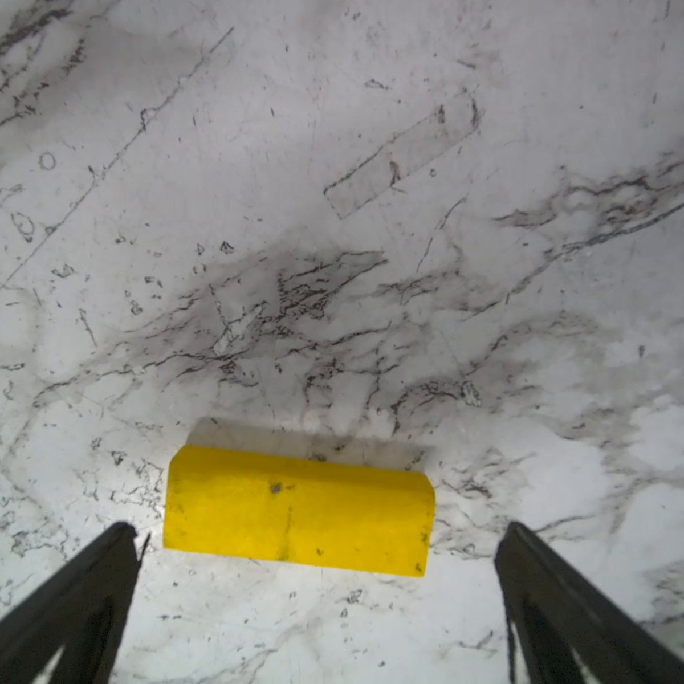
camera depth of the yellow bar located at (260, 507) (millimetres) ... 130
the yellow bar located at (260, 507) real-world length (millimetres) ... 90
